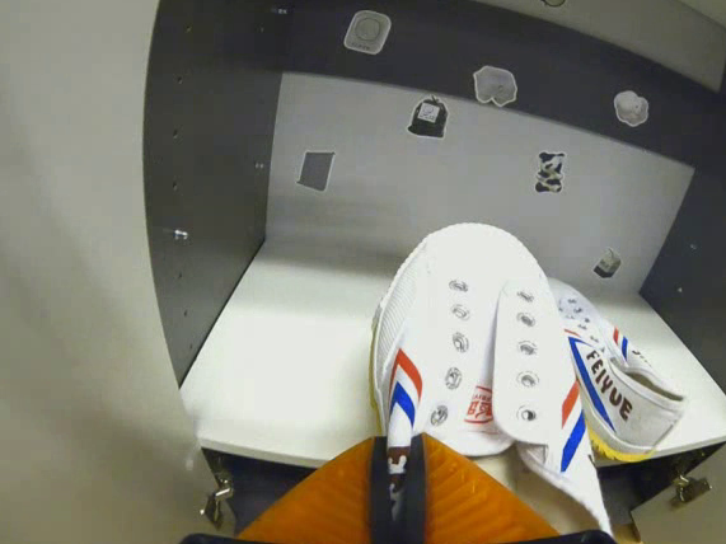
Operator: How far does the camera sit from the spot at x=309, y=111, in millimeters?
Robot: About 471 mm.
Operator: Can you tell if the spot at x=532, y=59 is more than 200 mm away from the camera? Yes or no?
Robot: Yes.
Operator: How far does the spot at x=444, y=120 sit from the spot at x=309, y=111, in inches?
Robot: About 7 in.
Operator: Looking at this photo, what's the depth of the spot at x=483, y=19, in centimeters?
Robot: About 40 cm.
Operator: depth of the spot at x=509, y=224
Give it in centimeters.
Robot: About 56 cm.
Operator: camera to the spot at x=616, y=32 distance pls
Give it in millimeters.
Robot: About 392 mm.
